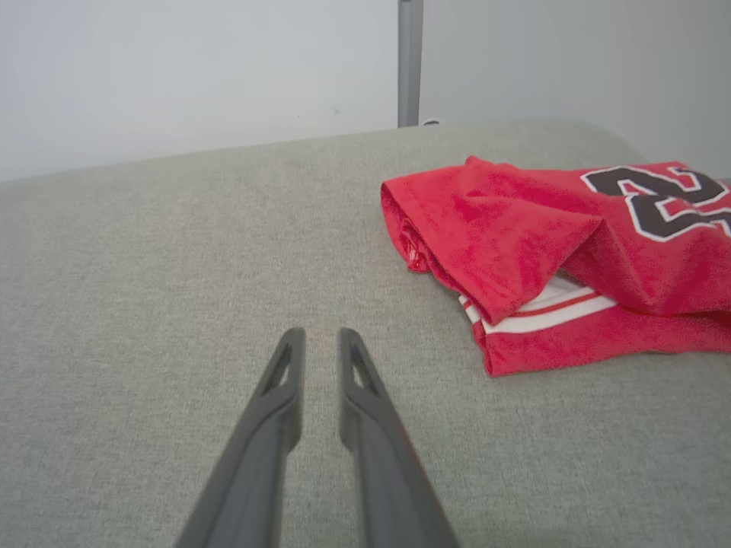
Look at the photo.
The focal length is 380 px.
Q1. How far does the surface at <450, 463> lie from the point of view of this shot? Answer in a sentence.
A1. The distance between the lens and the surface at <450, 463> is 19.4 centimeters.

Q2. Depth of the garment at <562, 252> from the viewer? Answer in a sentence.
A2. The camera depth at the garment at <562, 252> is 21.4 centimeters.

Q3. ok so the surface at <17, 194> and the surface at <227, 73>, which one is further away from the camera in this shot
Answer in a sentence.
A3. Of the surface at <17, 194> and the surface at <227, 73>, the more distant from the viewpoint is the surface at <227, 73>.

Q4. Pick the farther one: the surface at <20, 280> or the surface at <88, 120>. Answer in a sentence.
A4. In this photo, of the surface at <20, 280> and the surface at <88, 120>, the more distant one is the surface at <88, 120>.

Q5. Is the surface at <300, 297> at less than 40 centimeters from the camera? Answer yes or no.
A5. yes

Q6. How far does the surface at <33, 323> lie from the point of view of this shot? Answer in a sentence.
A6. The depth of the surface at <33, 323> is 25.2 centimeters.

